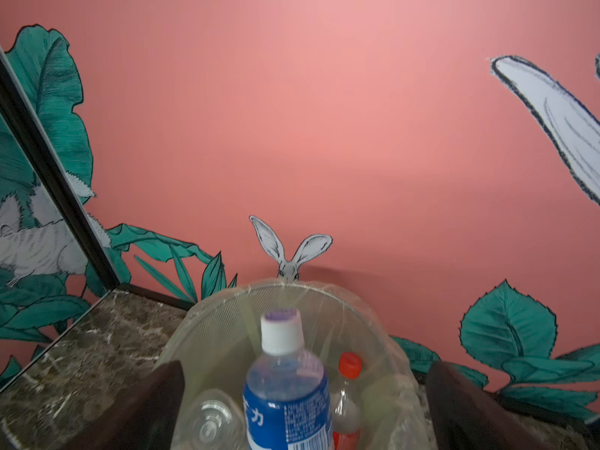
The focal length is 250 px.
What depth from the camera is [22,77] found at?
47.1cm

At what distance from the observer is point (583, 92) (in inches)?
10.94

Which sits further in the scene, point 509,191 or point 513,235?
point 513,235

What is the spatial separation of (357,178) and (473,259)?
0.228m

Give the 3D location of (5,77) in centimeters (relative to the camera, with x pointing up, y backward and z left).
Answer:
(24.7, -46.1, 52.4)

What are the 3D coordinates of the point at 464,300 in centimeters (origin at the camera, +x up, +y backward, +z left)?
(-12.9, -45.2, -29.8)

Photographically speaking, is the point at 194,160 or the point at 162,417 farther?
the point at 194,160

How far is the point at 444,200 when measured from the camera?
1.238 ft

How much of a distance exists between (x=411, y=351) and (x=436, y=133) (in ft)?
1.458

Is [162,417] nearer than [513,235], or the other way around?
[162,417]

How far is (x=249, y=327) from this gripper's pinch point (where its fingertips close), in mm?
310

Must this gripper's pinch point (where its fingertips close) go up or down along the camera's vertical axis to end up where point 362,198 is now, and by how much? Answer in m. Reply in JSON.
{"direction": "up", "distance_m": 0.092}

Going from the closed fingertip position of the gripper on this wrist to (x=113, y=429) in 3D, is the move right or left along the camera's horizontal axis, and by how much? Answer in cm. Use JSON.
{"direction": "left", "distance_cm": 4.8}

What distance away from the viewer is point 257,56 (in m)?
0.353

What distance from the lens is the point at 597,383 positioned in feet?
1.479

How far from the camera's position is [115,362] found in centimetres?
55.1

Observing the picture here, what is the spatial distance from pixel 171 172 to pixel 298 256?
0.961ft

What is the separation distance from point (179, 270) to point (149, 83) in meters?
0.402

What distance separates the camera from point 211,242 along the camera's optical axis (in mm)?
562

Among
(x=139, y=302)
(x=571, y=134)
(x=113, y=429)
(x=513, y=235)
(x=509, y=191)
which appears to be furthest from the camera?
(x=139, y=302)

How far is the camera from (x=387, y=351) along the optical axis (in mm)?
287

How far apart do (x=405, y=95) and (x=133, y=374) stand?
697 mm

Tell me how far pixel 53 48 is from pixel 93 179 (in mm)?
231

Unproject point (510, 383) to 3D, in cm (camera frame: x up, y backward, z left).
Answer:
(-31.1, -51.5, -44.2)

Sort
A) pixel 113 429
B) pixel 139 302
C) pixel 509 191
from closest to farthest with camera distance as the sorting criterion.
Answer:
1. pixel 113 429
2. pixel 509 191
3. pixel 139 302

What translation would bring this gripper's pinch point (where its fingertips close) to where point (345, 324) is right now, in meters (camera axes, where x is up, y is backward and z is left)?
(-0.075, -0.250, -0.063)

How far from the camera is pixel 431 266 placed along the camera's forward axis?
1.435 ft
